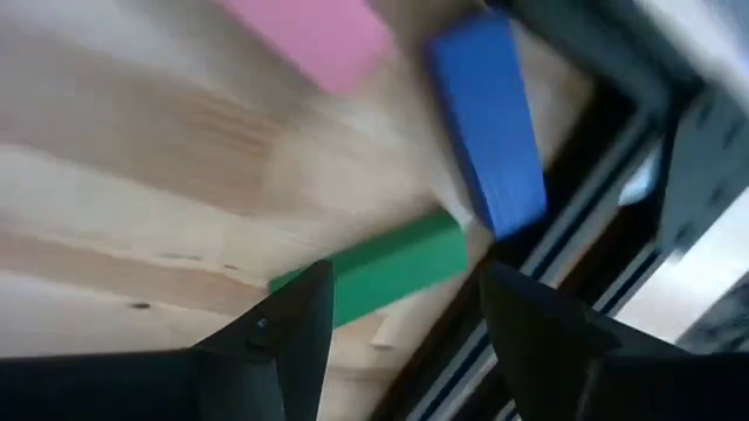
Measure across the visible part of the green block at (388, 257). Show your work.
True size ~ 2.7 cm
Opposite edges: (379, 235), (405, 295)
Apparent size = sqrt((405 - 379)**2 + (295 - 235)**2) = 65 px
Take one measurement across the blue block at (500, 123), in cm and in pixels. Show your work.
True size ~ 2.6 cm
Opposite edges: (451, 137), (530, 115)
Apparent size = sqrt((530 - 451)**2 + (137 - 115)**2) = 82 px
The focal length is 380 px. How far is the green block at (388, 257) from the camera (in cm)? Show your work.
Depth = focal length * true size / apparent size = 380 * 2.7 / 65 = 15.8 cm
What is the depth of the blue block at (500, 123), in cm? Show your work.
Depth = focal length * true size / apparent size = 380 * 2.6 / 82 = 12.0 cm
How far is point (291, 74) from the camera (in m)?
0.112
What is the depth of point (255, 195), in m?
0.127
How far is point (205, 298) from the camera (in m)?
0.142
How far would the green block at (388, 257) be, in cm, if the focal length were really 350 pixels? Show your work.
Depth = focal length * true size / apparent size = 350 * 2.7 / 65 = 14.5 cm
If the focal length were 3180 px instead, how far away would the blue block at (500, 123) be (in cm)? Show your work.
Depth = focal length * true size / apparent size = 3180 * 2.6 / 82 = 100.8 cm
